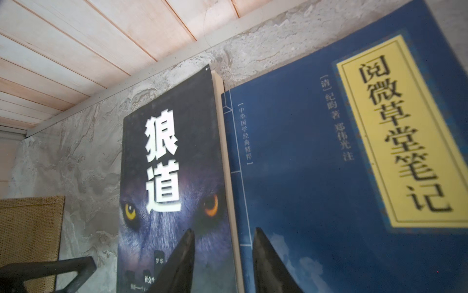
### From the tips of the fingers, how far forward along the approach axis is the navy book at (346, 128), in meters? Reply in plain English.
Only counting the approach direction, the navy book at (346, 128) is forward of the fingertip plane by 0.032 m.

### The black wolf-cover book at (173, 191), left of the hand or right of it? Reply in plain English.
Aligning the TCP with the black wolf-cover book at (173, 191) requires a shift to the left.

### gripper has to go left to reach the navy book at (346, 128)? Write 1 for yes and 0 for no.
0

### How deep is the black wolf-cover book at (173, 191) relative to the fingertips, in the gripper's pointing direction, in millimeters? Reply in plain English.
Along where the gripper points, the separation between its tips and the black wolf-cover book at (173, 191) is 57 mm.

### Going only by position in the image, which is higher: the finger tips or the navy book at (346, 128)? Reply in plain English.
The navy book at (346, 128) is higher in the image.

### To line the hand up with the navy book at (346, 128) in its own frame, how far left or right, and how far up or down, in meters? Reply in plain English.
To center the navy book at (346, 128) on the tool axis, the gripper moves 0.074 m to the right and 0.051 m up.

